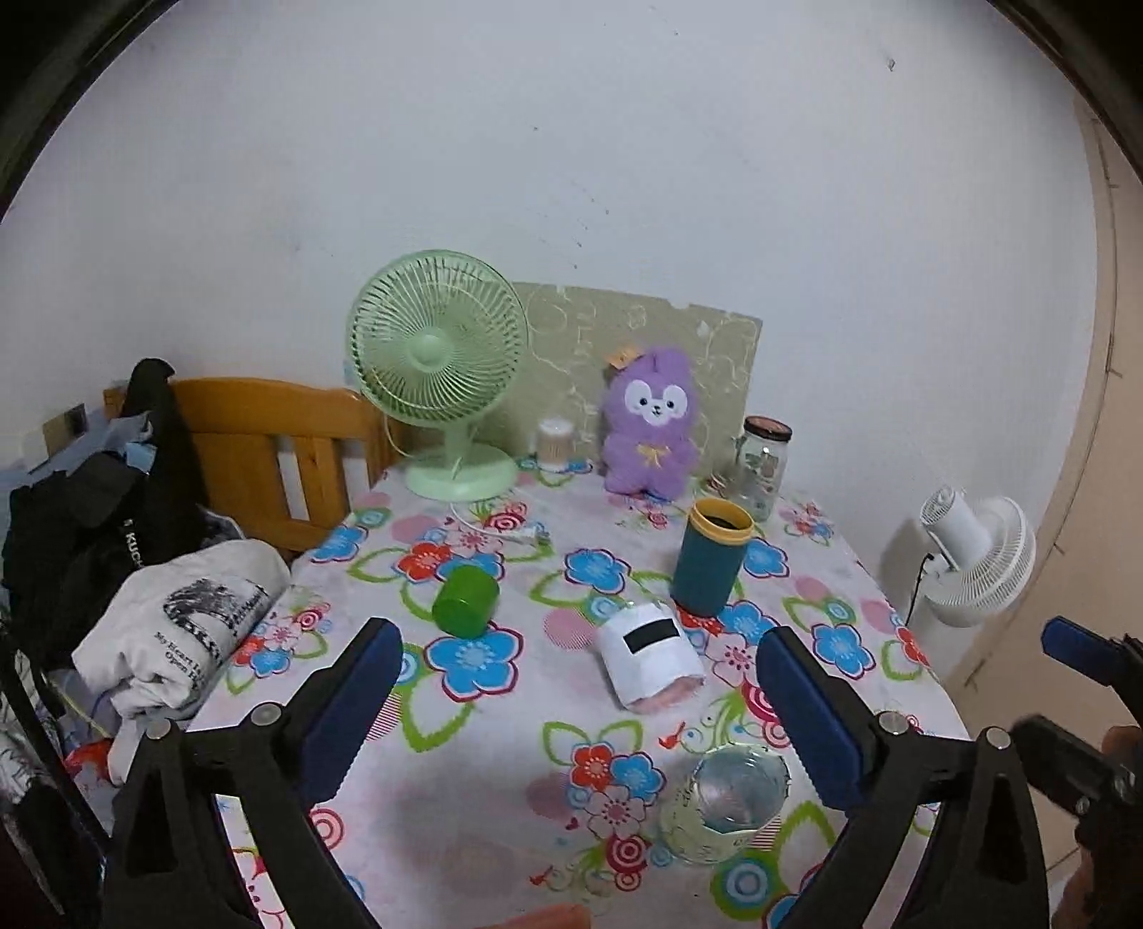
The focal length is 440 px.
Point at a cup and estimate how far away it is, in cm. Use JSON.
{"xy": [716, 537], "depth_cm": 38.0}
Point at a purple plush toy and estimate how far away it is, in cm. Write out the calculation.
Location: (649, 404)
Opposite edges: (650, 349), (650, 492)
Size in the image = 492 - 349 = 143 px
True size ~ 21.6 cm
Distance = focal length * true size / size in the image = 440 * 21.6 / 143 = 66.5 cm
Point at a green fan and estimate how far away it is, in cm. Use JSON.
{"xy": [438, 330], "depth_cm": 43.8}
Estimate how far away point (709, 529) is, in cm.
38.3
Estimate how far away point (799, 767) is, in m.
0.267
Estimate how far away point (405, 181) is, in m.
0.521
